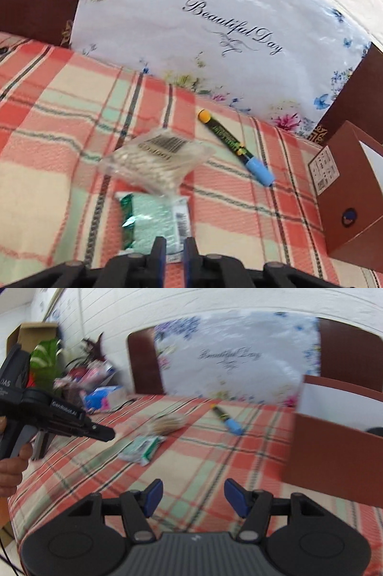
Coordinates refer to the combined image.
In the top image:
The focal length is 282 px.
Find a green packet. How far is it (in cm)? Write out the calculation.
Pixel: (156, 219)
Endpoints: (121, 224), (191, 230)
Size in the image = √((191 - 121)² + (230 - 224)²) = 70 px
Real size ≈ 5.5 cm
Distance = focal length × real size / size in the image = 282 × 5.5 / 70 = 22.2 cm
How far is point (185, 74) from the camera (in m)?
0.43
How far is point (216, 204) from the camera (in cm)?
28.5
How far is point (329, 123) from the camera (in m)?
0.49
